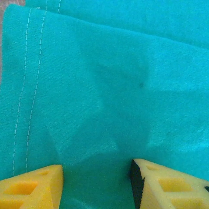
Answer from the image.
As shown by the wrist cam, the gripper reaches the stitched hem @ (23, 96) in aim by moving up.
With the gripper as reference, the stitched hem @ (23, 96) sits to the left.
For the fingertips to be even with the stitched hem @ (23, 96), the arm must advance 0.5 in.
